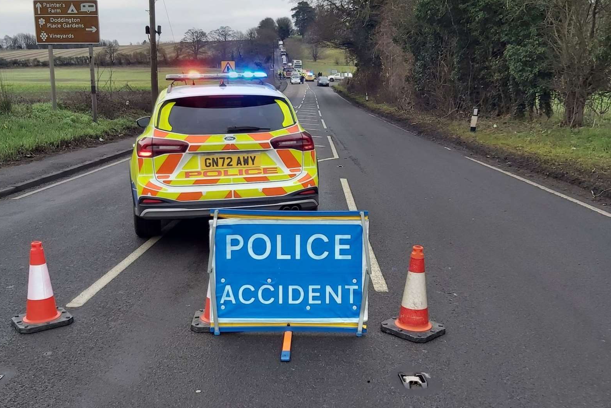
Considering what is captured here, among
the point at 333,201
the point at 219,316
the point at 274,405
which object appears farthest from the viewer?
the point at 333,201

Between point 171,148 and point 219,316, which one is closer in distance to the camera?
point 219,316

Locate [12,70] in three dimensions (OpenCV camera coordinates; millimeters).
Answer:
(-29641, -13445, 54768)

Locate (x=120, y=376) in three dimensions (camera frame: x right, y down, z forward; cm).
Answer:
(-118, 110, 348)

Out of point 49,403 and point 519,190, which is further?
point 519,190

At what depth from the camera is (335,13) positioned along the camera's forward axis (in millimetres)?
43481

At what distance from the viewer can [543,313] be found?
14.5 feet

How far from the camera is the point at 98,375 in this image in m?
3.48

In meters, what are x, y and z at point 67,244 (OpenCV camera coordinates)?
(-2.80, 0.47, 6.39)

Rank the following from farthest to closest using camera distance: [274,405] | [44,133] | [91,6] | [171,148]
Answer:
1. [91,6]
2. [44,133]
3. [171,148]
4. [274,405]

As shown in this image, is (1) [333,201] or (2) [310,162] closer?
(2) [310,162]

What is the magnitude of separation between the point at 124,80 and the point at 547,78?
40784 mm

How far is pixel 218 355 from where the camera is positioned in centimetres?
376

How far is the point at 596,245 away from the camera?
6297 mm

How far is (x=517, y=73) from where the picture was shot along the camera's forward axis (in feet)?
59.3

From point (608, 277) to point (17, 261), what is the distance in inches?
237

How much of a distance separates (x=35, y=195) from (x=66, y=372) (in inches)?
268

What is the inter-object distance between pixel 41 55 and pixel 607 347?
60.9 m

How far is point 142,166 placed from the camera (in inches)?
220

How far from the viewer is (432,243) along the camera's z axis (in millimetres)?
6328

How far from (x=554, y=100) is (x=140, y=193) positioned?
16.4 metres

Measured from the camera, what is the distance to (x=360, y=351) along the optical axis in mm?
3828

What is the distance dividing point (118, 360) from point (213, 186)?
2274mm
